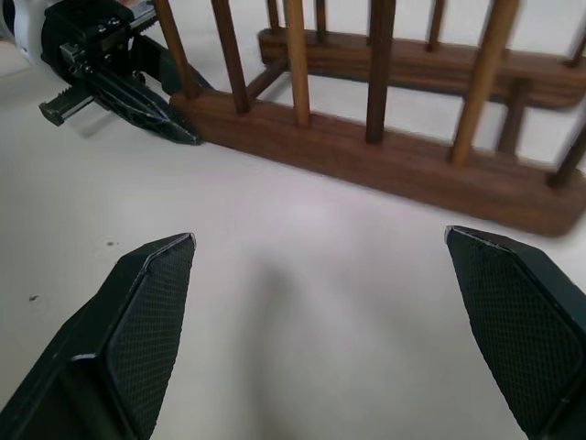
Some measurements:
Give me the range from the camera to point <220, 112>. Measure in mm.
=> roughly 198 millimeters
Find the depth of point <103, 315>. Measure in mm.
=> roughly 61 millimeters
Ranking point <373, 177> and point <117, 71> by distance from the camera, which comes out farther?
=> point <117, 71>
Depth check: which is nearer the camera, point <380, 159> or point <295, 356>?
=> point <295, 356>
